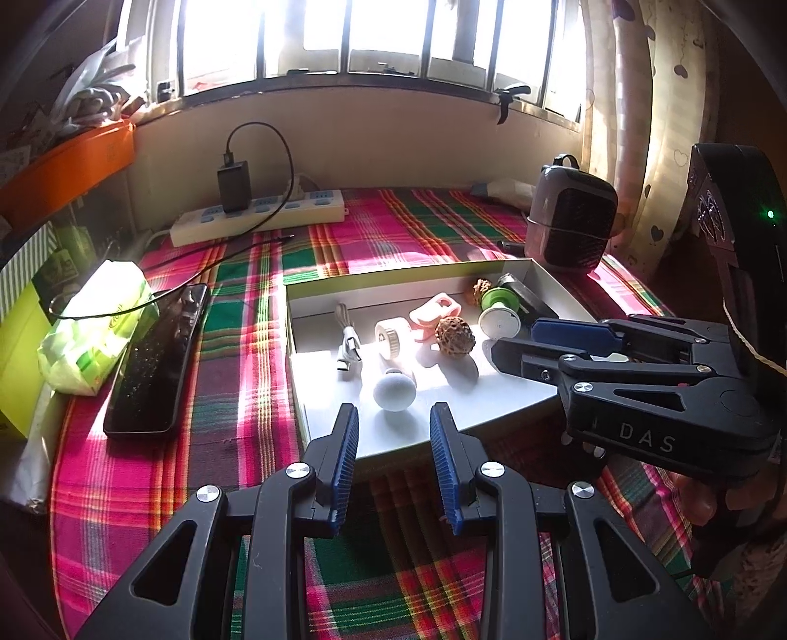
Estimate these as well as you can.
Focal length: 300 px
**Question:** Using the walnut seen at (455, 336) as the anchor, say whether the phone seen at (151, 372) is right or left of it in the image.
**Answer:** Left.

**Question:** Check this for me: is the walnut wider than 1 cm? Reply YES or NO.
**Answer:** YES.

